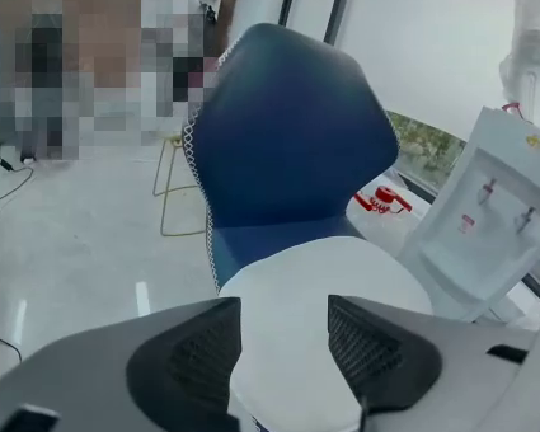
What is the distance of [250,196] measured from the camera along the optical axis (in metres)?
0.36

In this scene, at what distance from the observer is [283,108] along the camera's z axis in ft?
0.94

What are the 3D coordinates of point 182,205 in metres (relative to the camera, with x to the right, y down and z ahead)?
(-0.541, -0.062, 1.145)

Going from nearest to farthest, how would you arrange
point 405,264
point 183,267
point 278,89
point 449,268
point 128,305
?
point 278,89 → point 449,268 → point 405,264 → point 128,305 → point 183,267

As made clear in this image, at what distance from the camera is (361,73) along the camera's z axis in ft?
1.14

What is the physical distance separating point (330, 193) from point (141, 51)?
301.6 centimetres

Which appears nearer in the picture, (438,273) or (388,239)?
(438,273)

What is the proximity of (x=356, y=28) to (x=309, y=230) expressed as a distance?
5.761 feet

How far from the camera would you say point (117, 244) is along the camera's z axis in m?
0.83

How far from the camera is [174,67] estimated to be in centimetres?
172.6

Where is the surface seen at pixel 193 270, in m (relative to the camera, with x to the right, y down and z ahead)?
(-0.338, 0.241, 0.824)

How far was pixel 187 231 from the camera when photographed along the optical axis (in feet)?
3.24

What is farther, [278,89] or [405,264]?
[405,264]

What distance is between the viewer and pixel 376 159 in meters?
0.41

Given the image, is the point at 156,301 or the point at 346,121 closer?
the point at 346,121

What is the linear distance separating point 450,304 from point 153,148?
232.0cm

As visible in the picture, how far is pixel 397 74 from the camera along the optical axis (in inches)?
37.35

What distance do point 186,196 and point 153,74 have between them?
6.434 ft

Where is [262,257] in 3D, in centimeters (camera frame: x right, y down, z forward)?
(-1.5, 8.0, 37.1)

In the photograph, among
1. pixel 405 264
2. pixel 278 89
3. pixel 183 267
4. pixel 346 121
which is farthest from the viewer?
pixel 183 267

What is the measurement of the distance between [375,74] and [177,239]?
5.562 ft

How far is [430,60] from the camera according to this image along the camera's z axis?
73.5 cm

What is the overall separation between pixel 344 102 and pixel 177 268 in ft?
2.86
